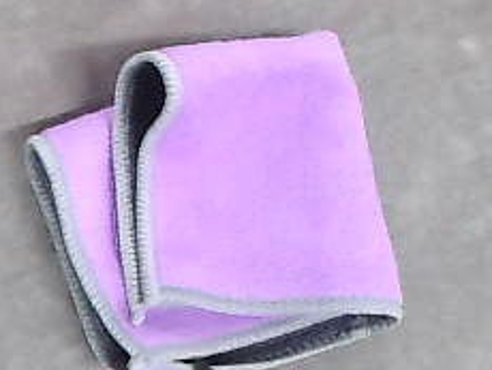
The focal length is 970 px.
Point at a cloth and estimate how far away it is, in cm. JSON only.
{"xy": [210, 206], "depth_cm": 38.1}
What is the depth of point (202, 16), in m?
0.42
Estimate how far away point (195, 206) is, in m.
0.38
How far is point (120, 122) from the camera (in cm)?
37.0
